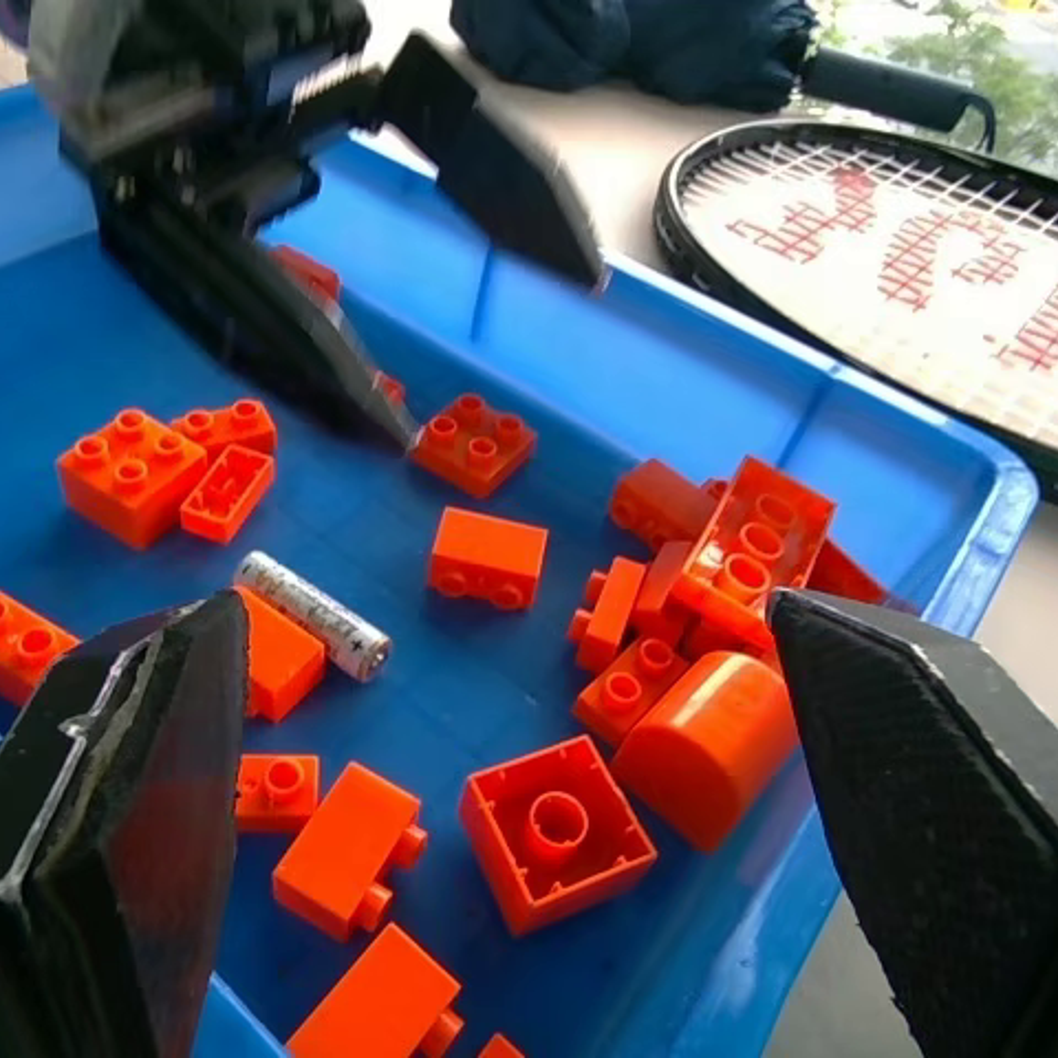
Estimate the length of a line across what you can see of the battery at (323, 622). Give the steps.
Real size ≈ 4.6 cm
Edges: (243, 562), (382, 666)
Apparent size = √((382 - 243)² + (666 - 562)²) = 174 px
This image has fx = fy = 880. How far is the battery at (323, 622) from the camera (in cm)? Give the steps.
Depth = focal length × real size / apparent size = 880 × 4.6 / 174 = 23.3 cm
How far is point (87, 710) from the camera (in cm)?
6.9
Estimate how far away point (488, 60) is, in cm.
53.8
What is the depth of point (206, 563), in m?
0.246
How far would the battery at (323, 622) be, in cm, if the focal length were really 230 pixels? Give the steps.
Depth = focal length × real size / apparent size = 230 × 4.6 / 174 = 6.1 cm
